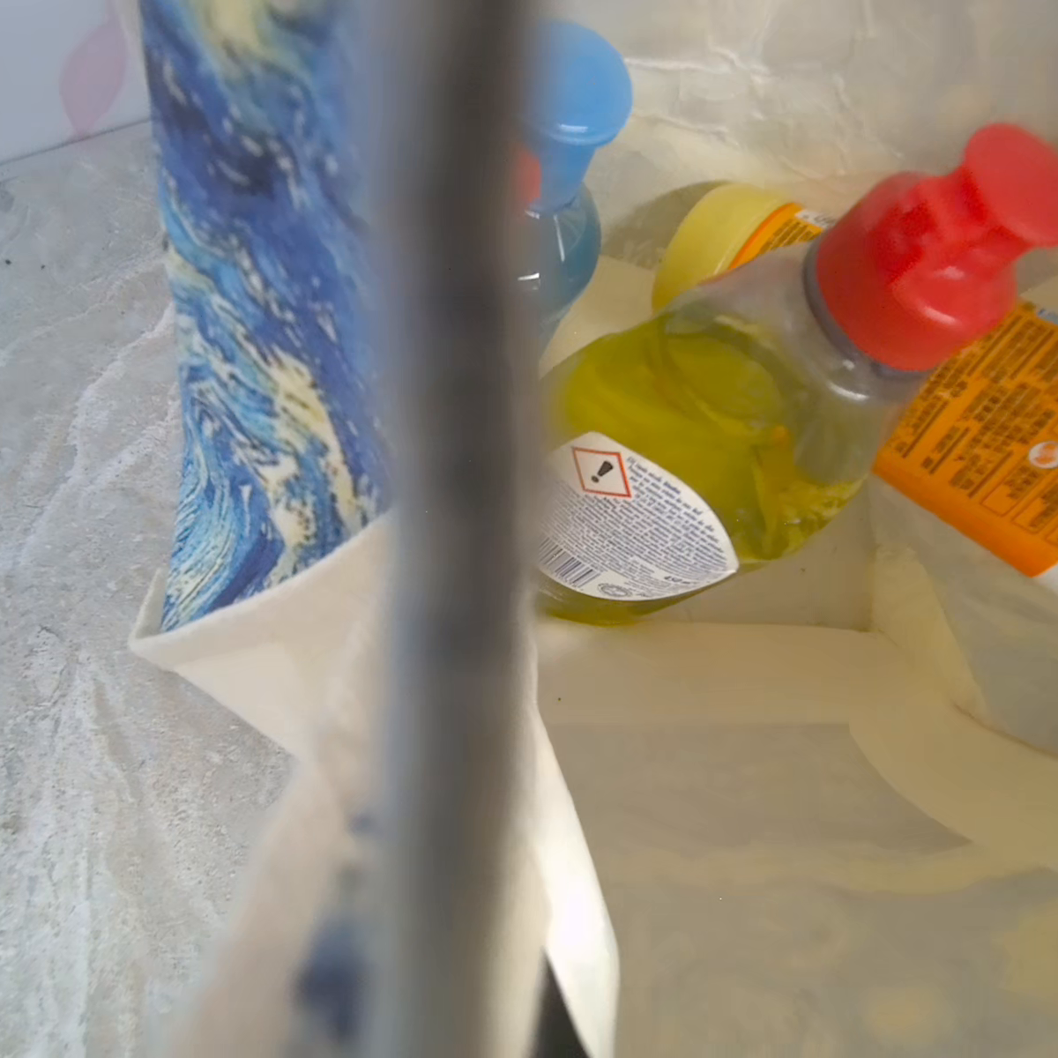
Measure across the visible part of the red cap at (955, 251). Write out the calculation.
Physical size ≈ 3.1 cm
Edges: (903, 172), (1001, 319)
Size in the image = √((1001 − 903)² + (319 − 172)²) = 177 px
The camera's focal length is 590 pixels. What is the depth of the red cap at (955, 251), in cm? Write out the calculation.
Depth = focal length × physical size ÷ size in the image = 590 × 3.1 ÷ 177 = 10.3 cm
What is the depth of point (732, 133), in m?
0.186
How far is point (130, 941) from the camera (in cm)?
21.1
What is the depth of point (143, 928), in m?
0.212
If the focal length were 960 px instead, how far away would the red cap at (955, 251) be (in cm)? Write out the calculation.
Depth = focal length × physical size ÷ size in the image = 960 × 3.1 ÷ 177 = 16.8 cm
